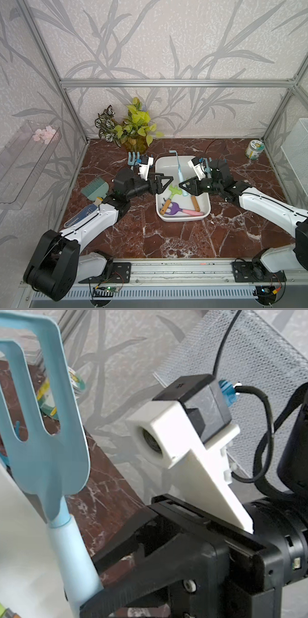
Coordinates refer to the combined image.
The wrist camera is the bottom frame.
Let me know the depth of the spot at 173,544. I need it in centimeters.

In camera coordinates, the spot at 173,544 has a depth of 19.1 centimeters.

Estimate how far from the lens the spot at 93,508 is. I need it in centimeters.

The distance between the lens and the spot at 93,508 is 55.7 centimeters.

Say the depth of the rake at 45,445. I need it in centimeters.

The camera is separated from the rake at 45,445 by 15.6 centimeters.

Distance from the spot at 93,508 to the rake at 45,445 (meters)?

The distance of the rake at 45,445 from the spot at 93,508 is about 0.413 meters.

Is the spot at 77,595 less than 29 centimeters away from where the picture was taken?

Yes.

